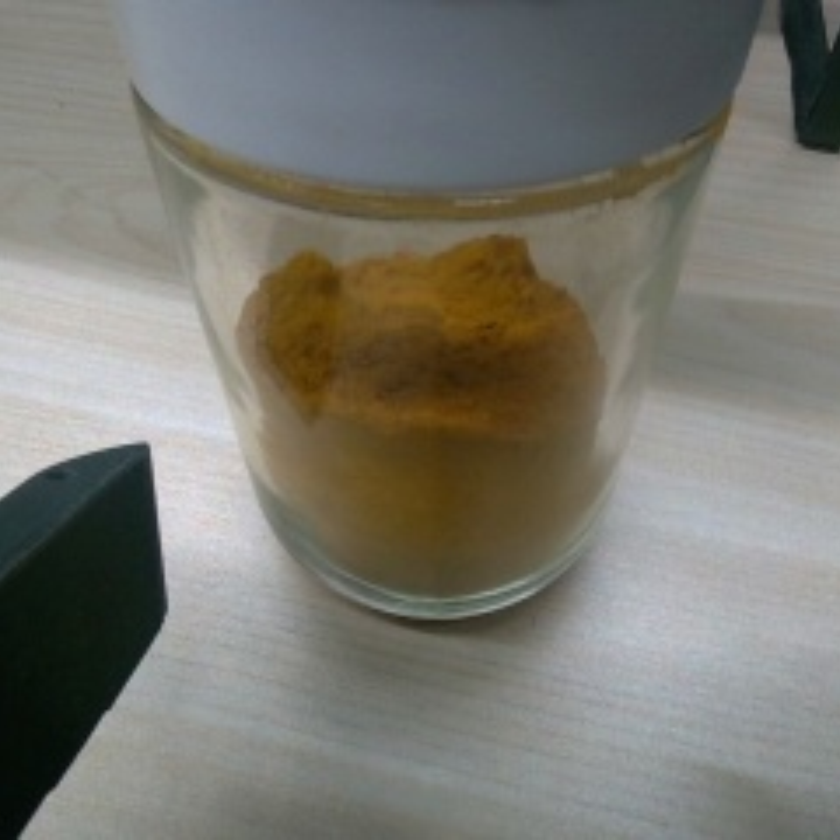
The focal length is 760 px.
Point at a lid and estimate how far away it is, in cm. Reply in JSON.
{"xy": [379, 96], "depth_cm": 5.3}
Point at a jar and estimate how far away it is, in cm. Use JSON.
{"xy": [432, 159], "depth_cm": 5.6}
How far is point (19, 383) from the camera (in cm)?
15.5
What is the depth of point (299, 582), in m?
0.128
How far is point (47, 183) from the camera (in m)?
0.201
